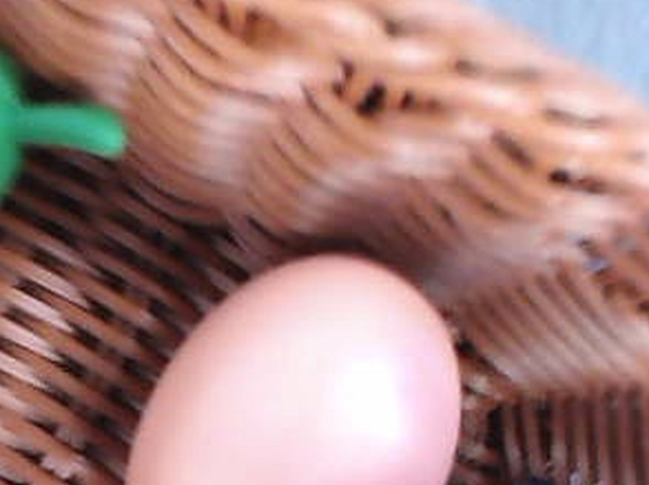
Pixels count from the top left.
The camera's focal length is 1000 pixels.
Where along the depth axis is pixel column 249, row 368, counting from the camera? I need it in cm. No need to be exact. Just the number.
14

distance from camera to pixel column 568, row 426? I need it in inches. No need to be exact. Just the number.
7

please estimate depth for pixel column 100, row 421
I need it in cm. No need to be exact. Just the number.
17

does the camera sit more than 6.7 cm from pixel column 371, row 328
Yes

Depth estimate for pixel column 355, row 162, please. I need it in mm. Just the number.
136

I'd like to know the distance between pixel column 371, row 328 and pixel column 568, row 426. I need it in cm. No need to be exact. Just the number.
5

